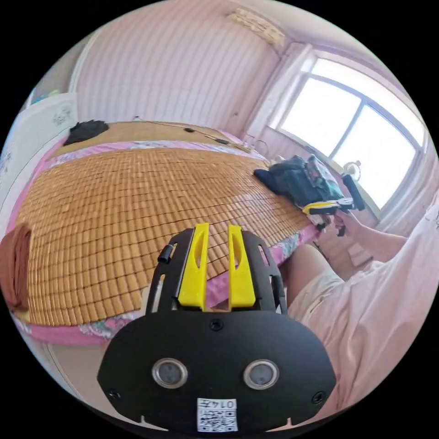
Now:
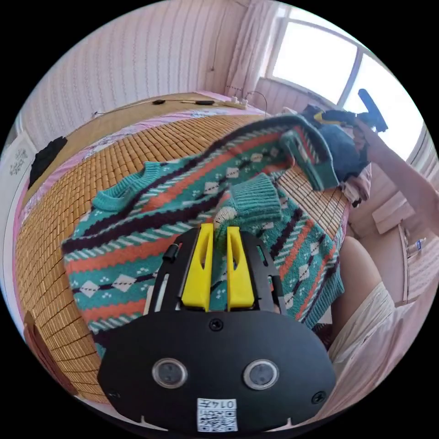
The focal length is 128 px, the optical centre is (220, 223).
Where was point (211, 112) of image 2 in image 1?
[225, 150]
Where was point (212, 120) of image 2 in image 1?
[223, 155]
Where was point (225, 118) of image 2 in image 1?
[232, 156]
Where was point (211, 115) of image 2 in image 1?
[224, 152]
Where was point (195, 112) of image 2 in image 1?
[214, 147]
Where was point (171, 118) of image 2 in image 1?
[197, 146]
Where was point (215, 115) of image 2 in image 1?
[226, 153]
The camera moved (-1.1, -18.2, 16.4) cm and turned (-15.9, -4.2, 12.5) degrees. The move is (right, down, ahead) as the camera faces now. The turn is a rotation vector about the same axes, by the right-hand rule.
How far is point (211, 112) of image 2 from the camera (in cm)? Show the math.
Same point in image 1: (225, 150)
Lens distortion: too large to triangulate
Depth by eye ≈ 60.4 cm
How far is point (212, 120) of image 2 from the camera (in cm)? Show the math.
Same point in image 1: (223, 155)
Lens distortion: too large to triangulate
Depth by eye ≈ 53.4 cm
